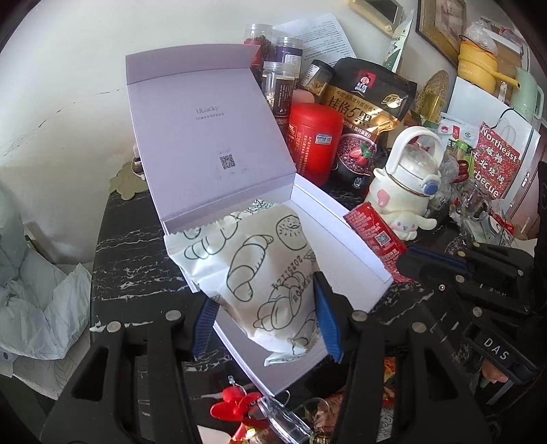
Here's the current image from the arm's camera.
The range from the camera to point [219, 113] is 0.284 m.
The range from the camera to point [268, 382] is 0.125 m.
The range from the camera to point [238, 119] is 0.298 m.
